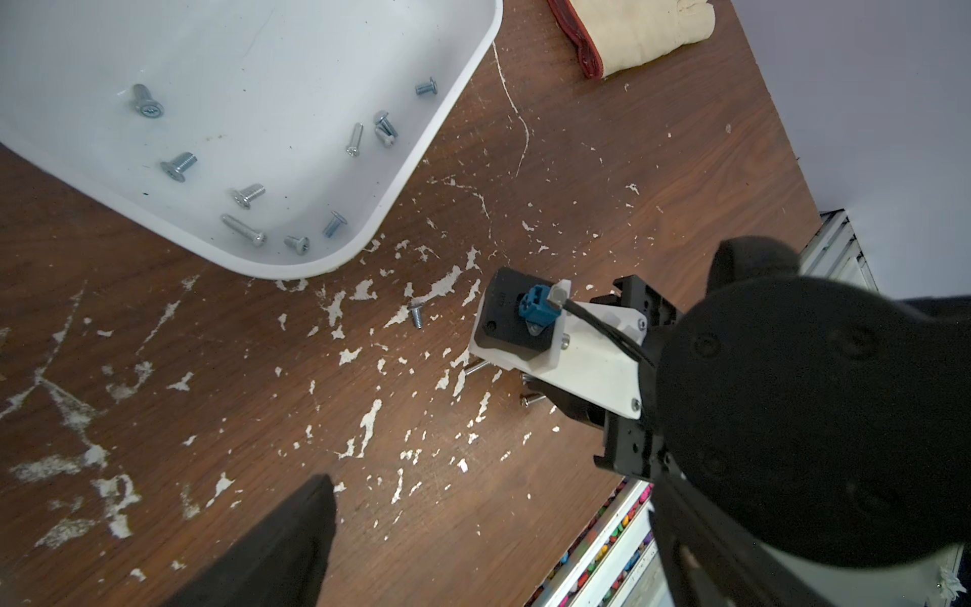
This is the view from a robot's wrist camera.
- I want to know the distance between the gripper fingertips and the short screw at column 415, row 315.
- ~15.8 cm
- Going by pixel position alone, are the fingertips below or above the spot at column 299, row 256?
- below
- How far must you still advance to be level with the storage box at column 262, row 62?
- ~19.4 cm
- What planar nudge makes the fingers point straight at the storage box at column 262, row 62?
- 14.5 cm left, 11.6 cm up
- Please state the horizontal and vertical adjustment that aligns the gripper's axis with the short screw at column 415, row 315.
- 5.2 cm left, 2.9 cm down
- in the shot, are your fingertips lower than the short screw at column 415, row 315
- yes
